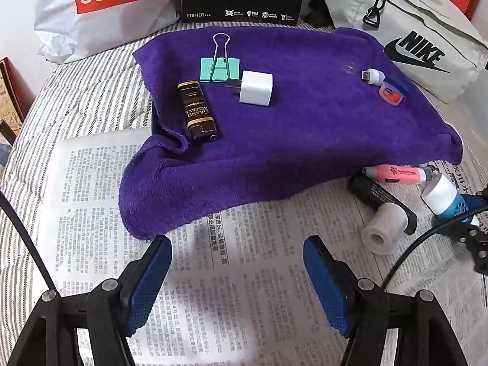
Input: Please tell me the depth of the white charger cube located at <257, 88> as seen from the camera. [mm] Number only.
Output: 193
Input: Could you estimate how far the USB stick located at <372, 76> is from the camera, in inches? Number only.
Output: 9.7
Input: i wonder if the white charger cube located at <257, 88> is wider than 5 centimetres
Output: nope
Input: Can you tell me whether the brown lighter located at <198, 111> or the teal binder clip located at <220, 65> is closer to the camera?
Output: brown lighter
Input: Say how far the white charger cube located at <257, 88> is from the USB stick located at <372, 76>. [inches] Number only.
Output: 7.2
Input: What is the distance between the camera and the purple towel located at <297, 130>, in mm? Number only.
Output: 200
